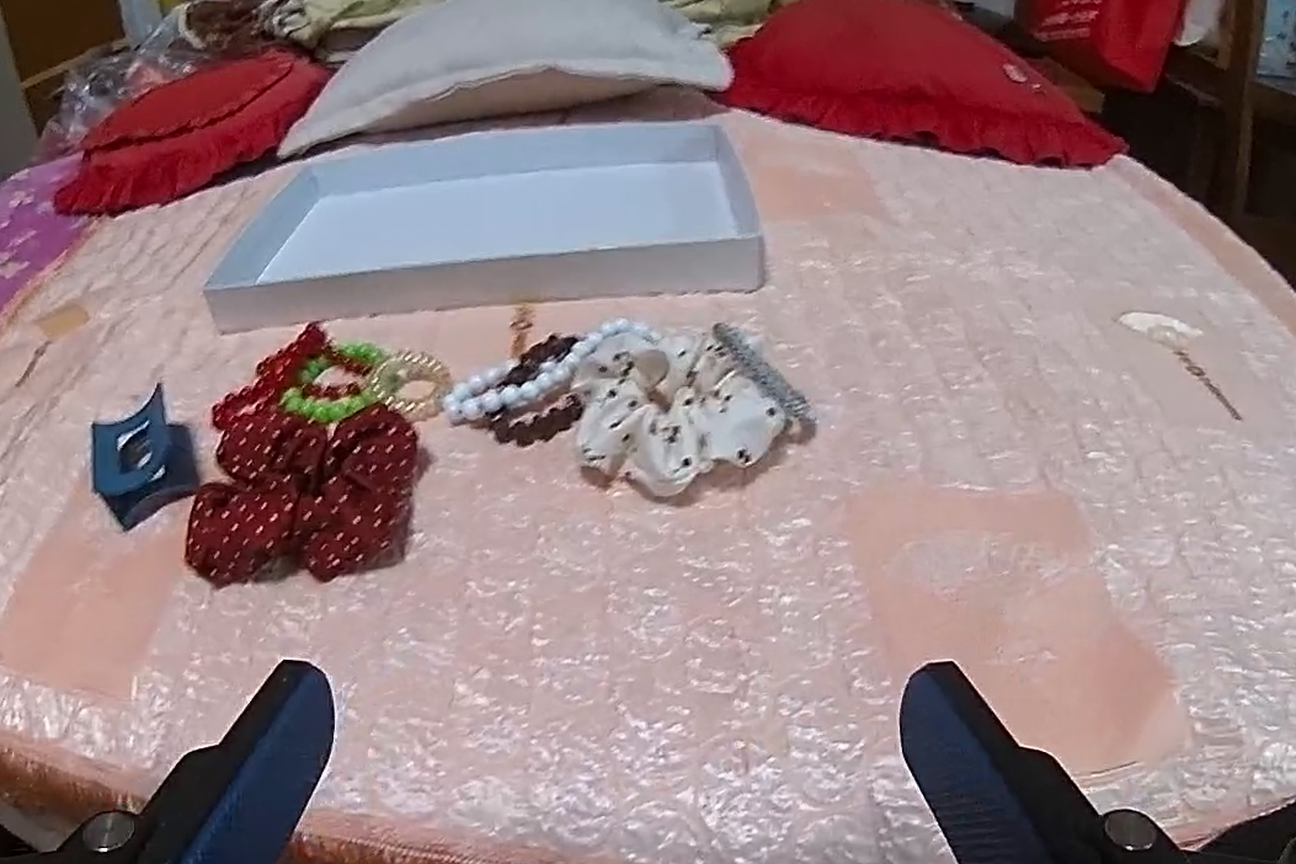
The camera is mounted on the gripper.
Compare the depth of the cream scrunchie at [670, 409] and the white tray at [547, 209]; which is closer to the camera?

cream scrunchie

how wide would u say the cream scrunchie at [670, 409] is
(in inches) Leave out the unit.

2.8

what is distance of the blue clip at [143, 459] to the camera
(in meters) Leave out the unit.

0.319

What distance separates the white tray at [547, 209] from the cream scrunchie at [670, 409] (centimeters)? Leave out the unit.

26.6

